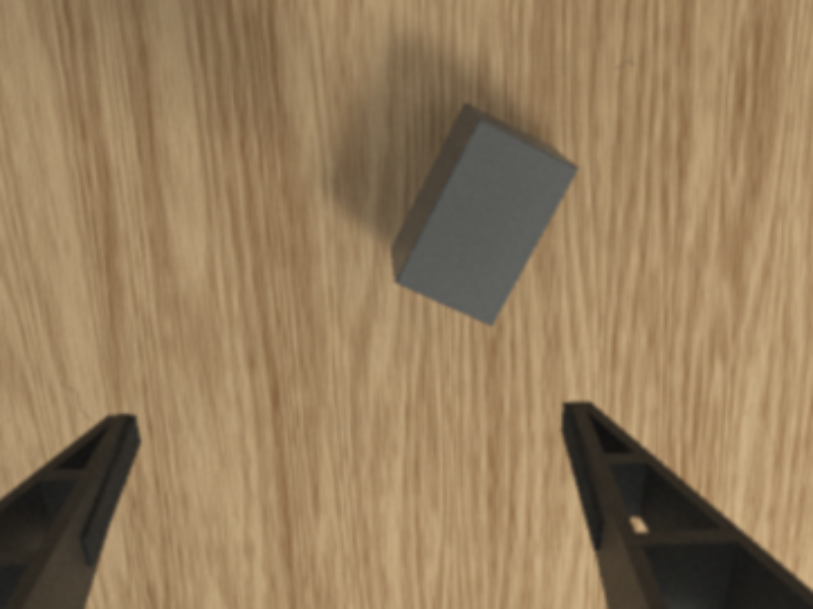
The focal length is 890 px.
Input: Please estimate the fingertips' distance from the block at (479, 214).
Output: 64 millimetres
